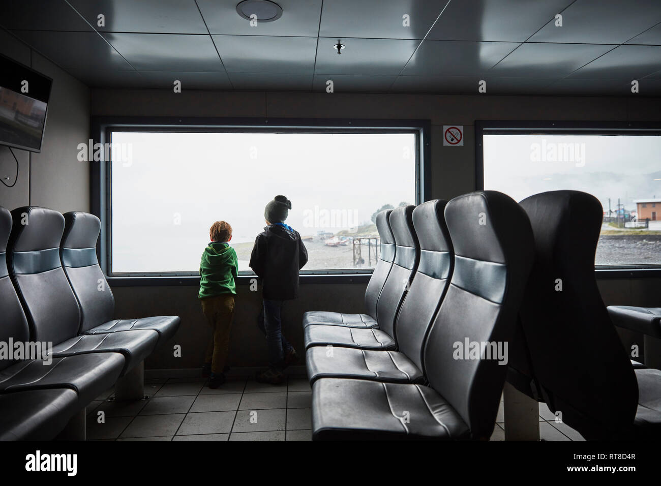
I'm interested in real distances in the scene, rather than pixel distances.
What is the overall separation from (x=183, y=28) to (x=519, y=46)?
2.36 meters

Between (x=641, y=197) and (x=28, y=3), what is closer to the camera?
(x=28, y=3)

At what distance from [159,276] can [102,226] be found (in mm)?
674

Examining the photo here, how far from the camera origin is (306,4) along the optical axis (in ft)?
7.73

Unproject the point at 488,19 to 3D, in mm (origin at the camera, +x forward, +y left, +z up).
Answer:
(2527, -1010, 1425)

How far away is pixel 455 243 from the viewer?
1.68 metres

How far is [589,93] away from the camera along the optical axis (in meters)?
3.81

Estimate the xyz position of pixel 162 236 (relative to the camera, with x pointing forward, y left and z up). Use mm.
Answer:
(3705, 1566, 64)

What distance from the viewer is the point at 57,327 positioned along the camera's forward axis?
8.08 feet

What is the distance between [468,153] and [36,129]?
3486mm

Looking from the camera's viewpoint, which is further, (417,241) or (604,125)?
(604,125)

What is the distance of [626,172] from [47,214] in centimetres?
504

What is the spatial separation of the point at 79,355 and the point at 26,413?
2.45ft

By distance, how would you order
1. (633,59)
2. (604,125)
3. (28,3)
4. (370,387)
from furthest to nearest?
(604,125), (633,59), (28,3), (370,387)

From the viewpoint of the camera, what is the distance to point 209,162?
3.74m

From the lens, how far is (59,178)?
10.3 feet

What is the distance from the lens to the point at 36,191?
2.89 meters

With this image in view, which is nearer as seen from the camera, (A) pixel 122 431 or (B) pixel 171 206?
(A) pixel 122 431

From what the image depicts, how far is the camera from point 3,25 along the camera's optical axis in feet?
8.32

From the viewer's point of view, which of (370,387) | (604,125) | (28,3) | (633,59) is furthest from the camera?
(604,125)

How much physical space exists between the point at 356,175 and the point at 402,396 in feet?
8.39

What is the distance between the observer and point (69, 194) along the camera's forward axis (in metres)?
3.24
